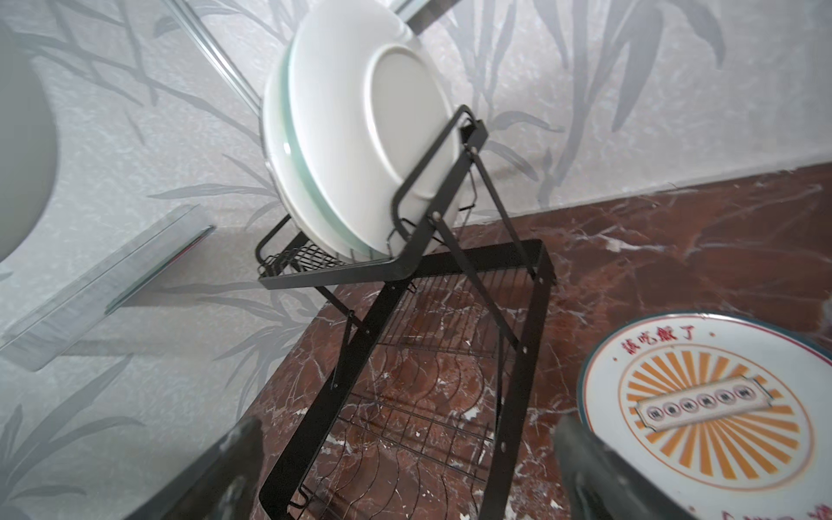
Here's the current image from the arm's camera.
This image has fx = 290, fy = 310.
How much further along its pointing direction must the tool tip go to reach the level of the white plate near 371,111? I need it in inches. 6in
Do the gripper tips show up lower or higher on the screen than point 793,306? lower
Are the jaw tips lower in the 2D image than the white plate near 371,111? yep
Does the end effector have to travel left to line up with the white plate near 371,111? yep
